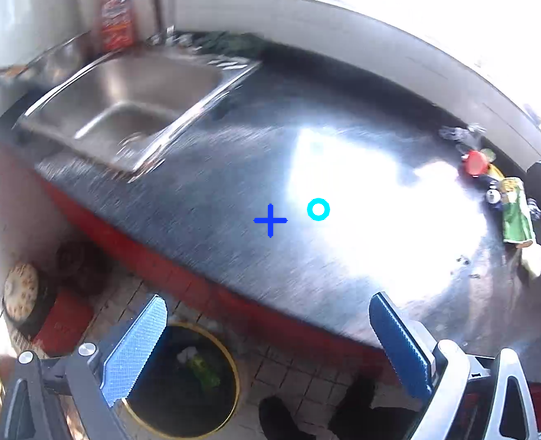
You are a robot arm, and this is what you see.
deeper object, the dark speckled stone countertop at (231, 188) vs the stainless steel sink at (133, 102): the stainless steel sink
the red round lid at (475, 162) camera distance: 36.9 centimetres
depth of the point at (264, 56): 51.1 centimetres
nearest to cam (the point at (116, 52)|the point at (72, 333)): the point at (116, 52)
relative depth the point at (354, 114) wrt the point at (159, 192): 14.0 centimetres
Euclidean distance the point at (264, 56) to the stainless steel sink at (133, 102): 40.5 centimetres
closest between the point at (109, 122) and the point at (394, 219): the point at (394, 219)
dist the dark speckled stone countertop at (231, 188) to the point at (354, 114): 28.0 centimetres
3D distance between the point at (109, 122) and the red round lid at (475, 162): 91.4 centimetres
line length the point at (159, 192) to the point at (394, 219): 28.7 centimetres
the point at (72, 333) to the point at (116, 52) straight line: 101.9 centimetres
